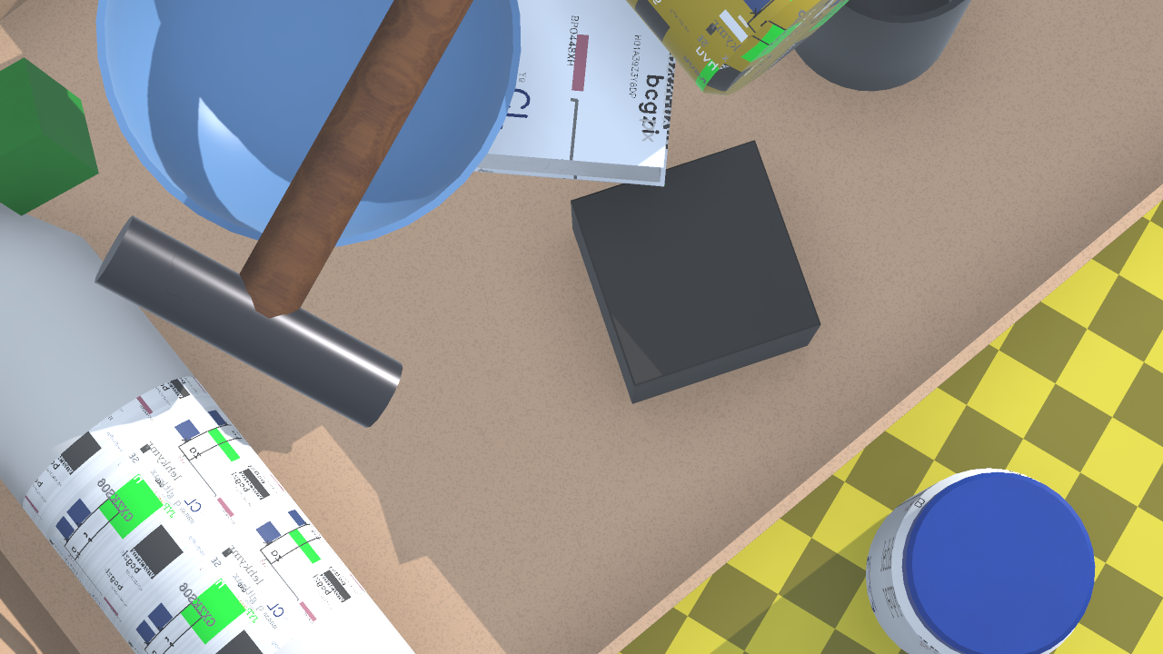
Say which is nearer to the lens: the box near 694,272 or the hammer near 300,235.
a. the box
b. the hammer

b

At what distance from the camera does the jar near 981,567 appear?
a. 279 mm
b. 471 mm
c. 793 mm

c

In the actual world, the box near 694,272 is how far from the cube near 40,138?
a. 270 mm
b. 393 mm

a

